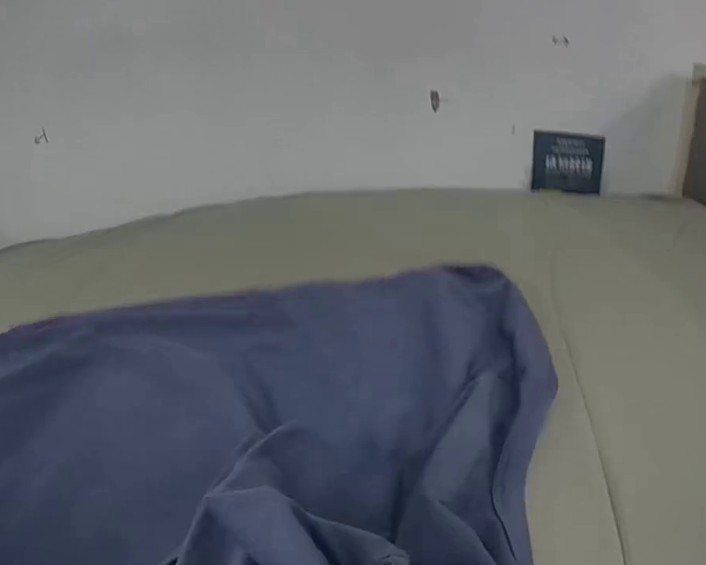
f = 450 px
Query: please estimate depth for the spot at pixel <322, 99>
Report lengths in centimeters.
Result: about 94.5 centimeters
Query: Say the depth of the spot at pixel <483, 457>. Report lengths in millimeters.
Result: about 245 millimeters
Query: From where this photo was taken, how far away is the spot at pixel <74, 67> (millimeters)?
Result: about 914 millimeters
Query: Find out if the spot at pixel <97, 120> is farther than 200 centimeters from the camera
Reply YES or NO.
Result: NO
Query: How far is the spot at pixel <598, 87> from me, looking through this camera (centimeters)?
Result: about 86.6 centimeters
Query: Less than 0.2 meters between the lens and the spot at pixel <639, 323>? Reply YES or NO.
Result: NO
